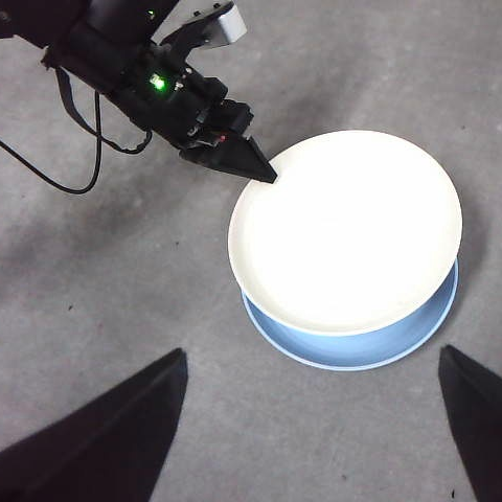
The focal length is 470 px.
- the white plate at [346, 231] z-depth (cm): 43.5
- camera range to the blue plate at [388, 339] (cm): 40.9
- the white plate at [346, 231] left/right of gripper: right
- left or right the blue plate at [388, 339]: right
